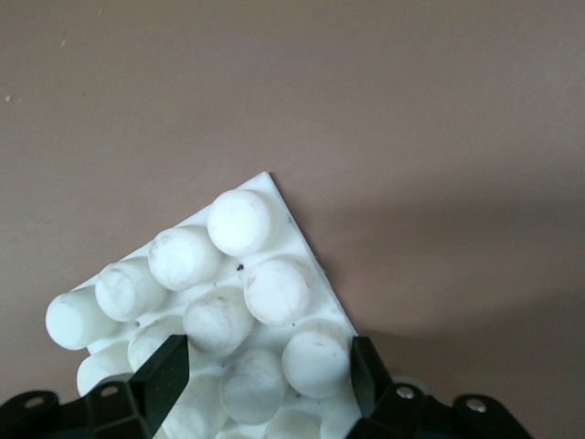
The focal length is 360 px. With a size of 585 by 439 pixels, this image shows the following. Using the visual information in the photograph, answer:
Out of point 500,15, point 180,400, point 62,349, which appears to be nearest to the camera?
point 500,15

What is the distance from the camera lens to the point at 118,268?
166mm

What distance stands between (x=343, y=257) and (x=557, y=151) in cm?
9.2

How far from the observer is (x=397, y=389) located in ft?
0.357

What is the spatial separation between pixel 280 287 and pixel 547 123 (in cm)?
12.3

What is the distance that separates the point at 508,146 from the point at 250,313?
0.130m

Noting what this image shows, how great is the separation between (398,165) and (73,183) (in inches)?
6.44

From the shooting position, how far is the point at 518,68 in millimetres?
134

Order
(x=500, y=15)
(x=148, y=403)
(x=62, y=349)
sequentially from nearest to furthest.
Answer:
(x=148, y=403), (x=500, y=15), (x=62, y=349)

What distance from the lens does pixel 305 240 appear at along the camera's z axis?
158 millimetres

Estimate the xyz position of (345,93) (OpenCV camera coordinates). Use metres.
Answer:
(0.022, -0.054, 0.150)

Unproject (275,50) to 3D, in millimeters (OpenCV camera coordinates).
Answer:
(-9, -75, 156)

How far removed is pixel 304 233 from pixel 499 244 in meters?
0.079

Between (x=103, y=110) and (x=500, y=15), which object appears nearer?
(x=500, y=15)

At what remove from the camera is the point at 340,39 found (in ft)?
0.489

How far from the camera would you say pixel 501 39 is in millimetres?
135

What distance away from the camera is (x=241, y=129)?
0.161 m

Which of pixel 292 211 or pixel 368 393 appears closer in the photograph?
pixel 368 393

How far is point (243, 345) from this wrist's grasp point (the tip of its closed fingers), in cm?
1.6

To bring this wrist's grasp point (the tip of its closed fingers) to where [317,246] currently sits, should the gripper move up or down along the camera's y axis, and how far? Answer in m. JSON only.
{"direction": "up", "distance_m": 0.048}

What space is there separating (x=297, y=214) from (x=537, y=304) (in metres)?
0.103

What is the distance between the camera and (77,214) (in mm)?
184

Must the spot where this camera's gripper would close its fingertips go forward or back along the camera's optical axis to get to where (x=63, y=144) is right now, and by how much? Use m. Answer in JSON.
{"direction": "forward", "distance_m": 0.020}

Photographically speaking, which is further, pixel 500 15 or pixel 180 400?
pixel 180 400

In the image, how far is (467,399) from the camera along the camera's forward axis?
102mm

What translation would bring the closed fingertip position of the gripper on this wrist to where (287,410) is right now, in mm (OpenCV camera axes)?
(7, 29, 2)

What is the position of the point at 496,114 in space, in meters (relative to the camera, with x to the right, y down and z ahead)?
(0.079, -0.042, 0.137)
